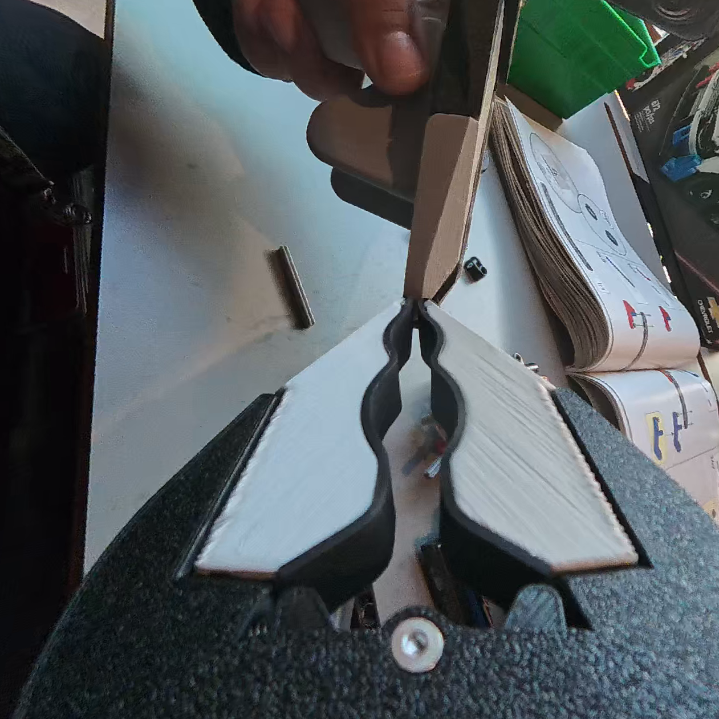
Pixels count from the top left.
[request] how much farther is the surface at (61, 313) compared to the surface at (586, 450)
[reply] about 15.3 cm
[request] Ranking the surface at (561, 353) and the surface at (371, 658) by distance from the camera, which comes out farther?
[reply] the surface at (561, 353)
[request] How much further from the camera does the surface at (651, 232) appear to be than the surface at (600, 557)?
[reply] about 49.2 cm
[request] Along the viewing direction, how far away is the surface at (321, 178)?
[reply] about 25.0 cm
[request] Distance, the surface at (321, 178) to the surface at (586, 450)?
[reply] about 21.5 cm
